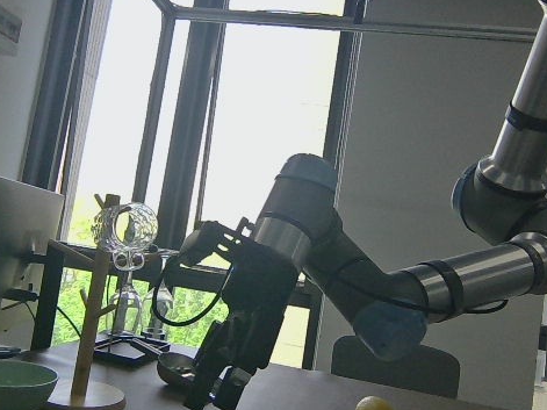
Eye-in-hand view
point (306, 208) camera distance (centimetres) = 60.6
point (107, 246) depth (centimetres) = 82.9
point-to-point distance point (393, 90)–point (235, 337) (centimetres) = 214.9
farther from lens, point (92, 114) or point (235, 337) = point (92, 114)
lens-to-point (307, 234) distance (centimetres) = 59.8
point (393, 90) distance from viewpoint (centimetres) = 249.4
